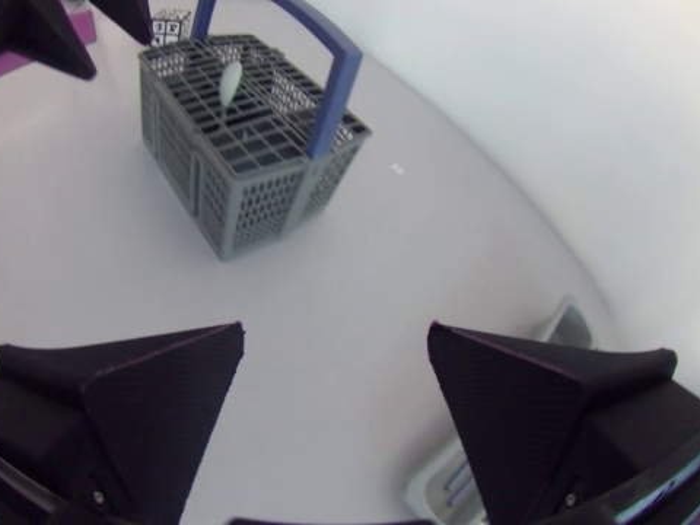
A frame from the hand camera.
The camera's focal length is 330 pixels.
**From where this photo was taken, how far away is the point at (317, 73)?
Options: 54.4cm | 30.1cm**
54.4cm

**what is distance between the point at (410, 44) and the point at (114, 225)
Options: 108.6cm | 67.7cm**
67.7cm

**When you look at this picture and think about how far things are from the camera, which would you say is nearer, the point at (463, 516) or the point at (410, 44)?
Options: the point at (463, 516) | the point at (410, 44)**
the point at (463, 516)

